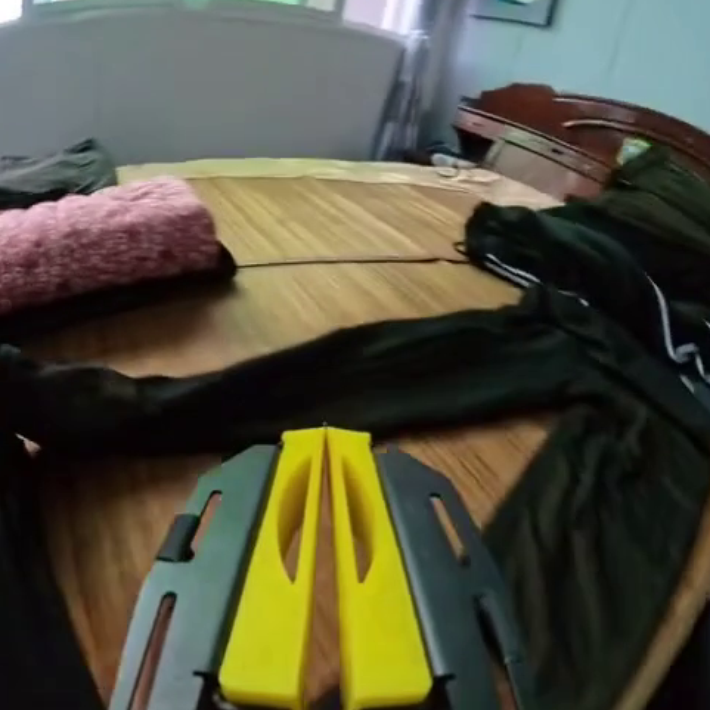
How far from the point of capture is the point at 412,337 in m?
0.581

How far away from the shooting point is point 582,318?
77.9cm

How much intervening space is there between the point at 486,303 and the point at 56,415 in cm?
74.1

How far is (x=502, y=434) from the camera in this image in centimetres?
49.9

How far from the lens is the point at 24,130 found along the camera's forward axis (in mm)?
1495

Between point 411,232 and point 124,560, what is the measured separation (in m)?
0.983

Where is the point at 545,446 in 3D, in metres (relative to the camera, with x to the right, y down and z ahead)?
(0.244, 0.107, 0.493)

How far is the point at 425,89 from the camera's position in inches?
100.16

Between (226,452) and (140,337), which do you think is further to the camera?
(140,337)

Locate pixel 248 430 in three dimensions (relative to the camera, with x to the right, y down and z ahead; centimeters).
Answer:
(-11.0, 7.6, 41.6)

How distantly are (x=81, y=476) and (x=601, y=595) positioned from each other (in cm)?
52.5

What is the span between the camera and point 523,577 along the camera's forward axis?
1.078 feet

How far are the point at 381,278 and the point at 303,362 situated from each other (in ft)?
1.194

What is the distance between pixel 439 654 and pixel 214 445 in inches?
14.78

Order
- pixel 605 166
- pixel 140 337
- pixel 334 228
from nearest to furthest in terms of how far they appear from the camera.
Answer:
1. pixel 140 337
2. pixel 334 228
3. pixel 605 166

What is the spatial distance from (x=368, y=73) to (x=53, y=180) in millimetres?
2194

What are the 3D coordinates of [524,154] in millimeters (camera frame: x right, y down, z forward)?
(873, -1063, 1984)

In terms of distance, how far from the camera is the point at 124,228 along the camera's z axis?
1.702ft

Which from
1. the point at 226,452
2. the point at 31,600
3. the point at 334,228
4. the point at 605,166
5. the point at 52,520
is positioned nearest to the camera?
the point at 31,600

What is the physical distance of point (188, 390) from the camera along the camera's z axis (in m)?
0.384

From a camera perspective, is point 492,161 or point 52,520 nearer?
point 52,520

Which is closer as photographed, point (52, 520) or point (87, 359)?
point (52, 520)

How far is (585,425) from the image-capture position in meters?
0.528
